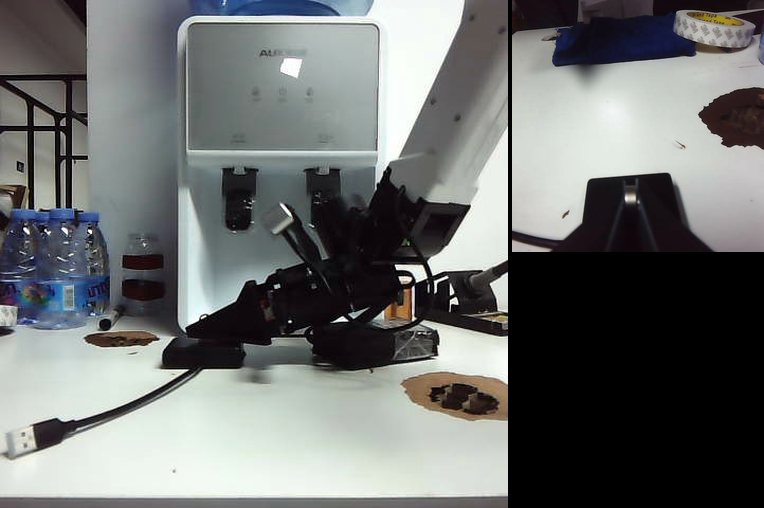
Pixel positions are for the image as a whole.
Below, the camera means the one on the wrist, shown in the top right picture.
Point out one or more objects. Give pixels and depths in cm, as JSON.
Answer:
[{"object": "USB flash drive", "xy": [630, 197], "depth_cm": 8.8}]

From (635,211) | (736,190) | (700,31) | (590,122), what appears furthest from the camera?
(700,31)

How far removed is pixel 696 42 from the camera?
339mm

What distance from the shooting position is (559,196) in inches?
6.19

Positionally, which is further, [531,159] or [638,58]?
[638,58]

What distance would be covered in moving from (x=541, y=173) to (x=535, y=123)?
64 millimetres

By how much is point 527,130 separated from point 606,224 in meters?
0.173

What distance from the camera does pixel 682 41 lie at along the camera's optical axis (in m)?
0.329

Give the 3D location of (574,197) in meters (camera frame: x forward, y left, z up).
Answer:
(0.157, 0.042, -0.048)

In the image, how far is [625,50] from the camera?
325 millimetres

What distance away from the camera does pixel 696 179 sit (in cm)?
16.8

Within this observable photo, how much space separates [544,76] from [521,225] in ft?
0.640

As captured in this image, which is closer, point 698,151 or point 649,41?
point 698,151

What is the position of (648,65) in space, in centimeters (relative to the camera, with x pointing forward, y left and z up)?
(29.7, -1.3, 7.4)

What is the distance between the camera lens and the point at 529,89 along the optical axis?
26.7cm

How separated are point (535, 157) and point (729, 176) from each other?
146 mm

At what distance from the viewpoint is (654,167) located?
176 millimetres

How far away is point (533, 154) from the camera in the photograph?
187 millimetres
